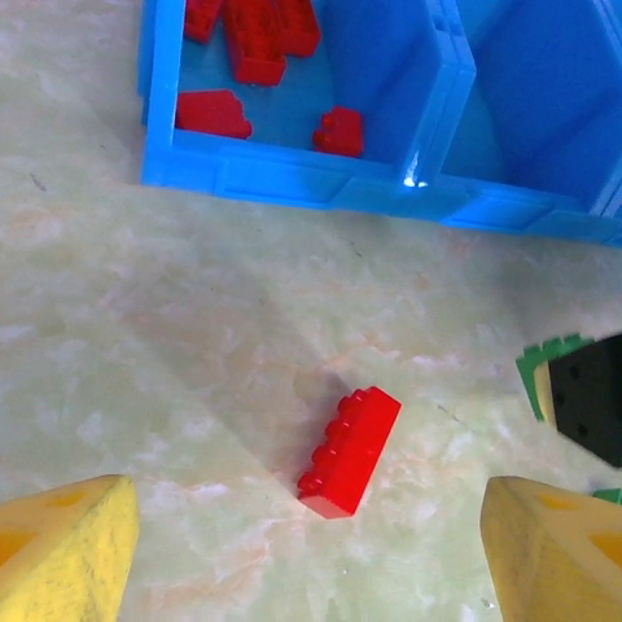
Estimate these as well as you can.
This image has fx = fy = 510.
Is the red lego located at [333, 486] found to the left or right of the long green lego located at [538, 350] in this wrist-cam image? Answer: left
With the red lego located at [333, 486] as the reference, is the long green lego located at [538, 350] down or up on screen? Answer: up
